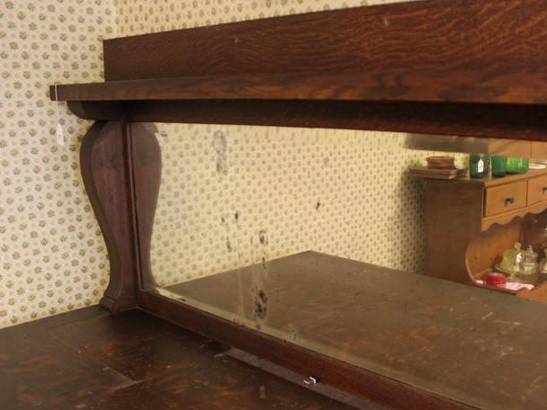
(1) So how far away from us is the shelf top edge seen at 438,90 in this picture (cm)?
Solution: roughly 142 cm
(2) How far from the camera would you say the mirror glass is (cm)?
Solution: roughly 175 cm
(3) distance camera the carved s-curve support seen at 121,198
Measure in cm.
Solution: roughly 224 cm
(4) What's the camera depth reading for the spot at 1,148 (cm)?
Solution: roughly 215 cm
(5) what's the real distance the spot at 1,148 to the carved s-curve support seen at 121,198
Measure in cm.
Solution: roughly 27 cm
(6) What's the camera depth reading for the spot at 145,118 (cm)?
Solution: roughly 215 cm
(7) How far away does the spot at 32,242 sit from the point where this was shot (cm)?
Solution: roughly 224 cm
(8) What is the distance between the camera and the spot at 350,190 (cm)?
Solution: roughly 180 cm
